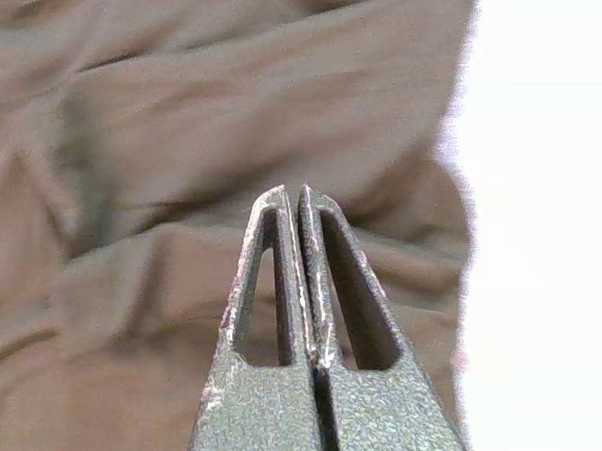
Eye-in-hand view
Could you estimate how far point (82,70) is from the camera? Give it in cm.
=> The distance between the lens and point (82,70) is 25.4 cm.
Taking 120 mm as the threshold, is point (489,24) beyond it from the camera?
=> Yes.
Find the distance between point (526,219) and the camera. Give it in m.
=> Point (526,219) appears at a camera distance of 0.228 m.
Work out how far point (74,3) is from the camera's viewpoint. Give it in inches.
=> Point (74,3) is at a depth of 10.2 in.
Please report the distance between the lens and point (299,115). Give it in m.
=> Relative to the camera, point (299,115) sits at a depth of 0.225 m.
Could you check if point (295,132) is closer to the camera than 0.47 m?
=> Yes.
